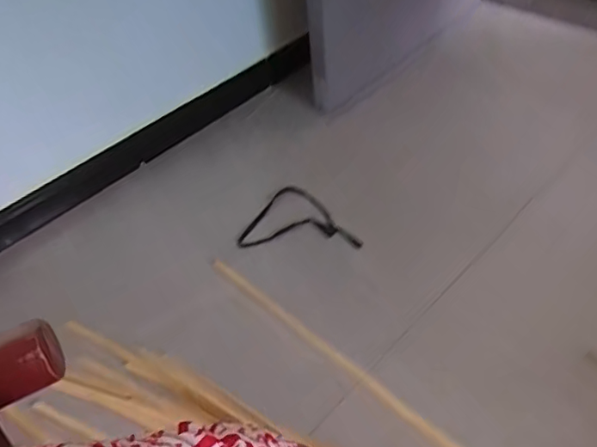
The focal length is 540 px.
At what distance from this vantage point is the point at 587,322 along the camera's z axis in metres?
1.049

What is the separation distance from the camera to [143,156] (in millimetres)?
1469

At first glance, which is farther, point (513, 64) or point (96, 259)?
point (513, 64)

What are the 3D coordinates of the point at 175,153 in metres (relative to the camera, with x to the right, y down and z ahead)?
(-0.341, -0.194, 1.483)

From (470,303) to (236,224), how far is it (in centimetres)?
64.1

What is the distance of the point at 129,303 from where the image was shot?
1.475 meters

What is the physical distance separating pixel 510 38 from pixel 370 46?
60.5 cm

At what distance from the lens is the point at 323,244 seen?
1.179 metres

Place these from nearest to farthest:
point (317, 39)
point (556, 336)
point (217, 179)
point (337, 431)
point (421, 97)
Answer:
point (337, 431), point (556, 336), point (317, 39), point (217, 179), point (421, 97)

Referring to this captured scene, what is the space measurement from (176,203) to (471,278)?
2.485 feet

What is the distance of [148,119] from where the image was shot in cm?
135.8

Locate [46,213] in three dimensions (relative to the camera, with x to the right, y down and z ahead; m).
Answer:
(-0.623, -0.024, 1.330)

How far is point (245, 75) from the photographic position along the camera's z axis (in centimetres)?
154.9

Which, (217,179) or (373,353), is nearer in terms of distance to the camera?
(373,353)

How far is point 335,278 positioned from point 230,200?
1.346ft

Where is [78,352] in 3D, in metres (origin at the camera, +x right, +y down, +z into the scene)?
(-0.416, 0.244, 1.017)

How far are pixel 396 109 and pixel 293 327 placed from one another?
0.947 meters

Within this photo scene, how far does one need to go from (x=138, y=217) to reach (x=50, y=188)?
22.8 cm

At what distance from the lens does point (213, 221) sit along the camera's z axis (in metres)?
1.409

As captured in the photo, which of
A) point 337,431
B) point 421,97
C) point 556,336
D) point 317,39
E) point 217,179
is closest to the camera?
point 337,431

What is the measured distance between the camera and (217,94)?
1496 millimetres

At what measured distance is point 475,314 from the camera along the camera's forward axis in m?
1.047

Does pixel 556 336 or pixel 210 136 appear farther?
pixel 210 136
